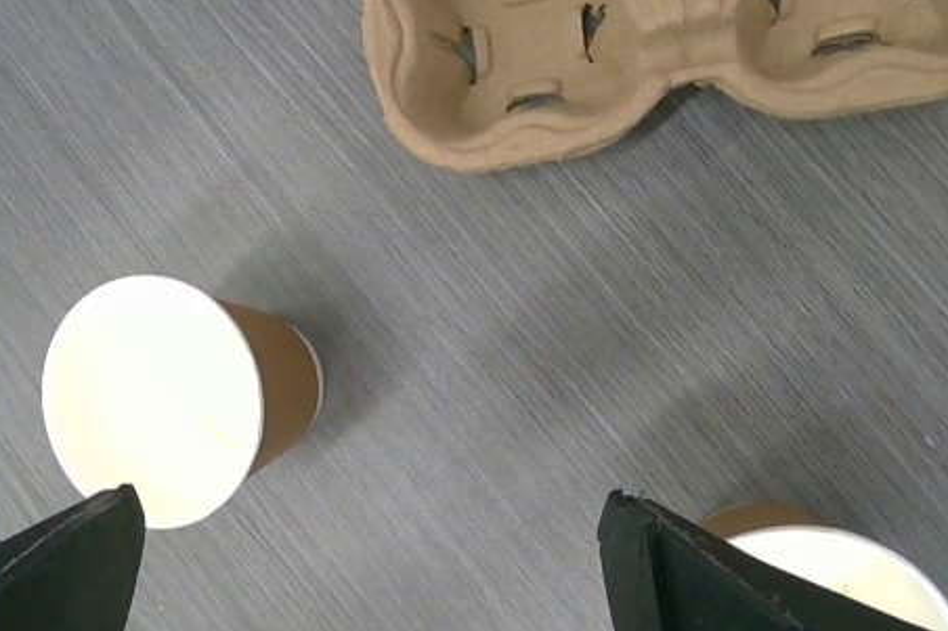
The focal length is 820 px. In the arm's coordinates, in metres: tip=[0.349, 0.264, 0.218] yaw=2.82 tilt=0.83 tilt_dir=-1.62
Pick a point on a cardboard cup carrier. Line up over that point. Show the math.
Cardboard cup carrier: at (531, 32)
Where the gripper would land: (511, 420)
Offset right in the image ≈ 0.007 m
Offset up in the image ≈ 0.151 m
Image right, in the arm's axes = (cos(yaw), sin(yaw)) = (cos(2.82), sin(2.82)) = (-0.949, 0.316)
Image up, in the arm's axes = (-sin(yaw), cos(yaw)) = (-0.316, -0.949)
Move = offset right × image right + offset up × image up = 0.007 × (-0.949, 0.316) + 0.151 × (-0.316, -0.949) = (-0.054, -0.141) m
Target = tip + move = (0.349, 0.264) + (-0.054, -0.141) = (0.295, 0.123) m
Distance to move = √((-0.054)² + (-0.141)²) = 0.151 m
Lined up before moving (within 0.02 m)? 0.151 ≥ 0.02, so no
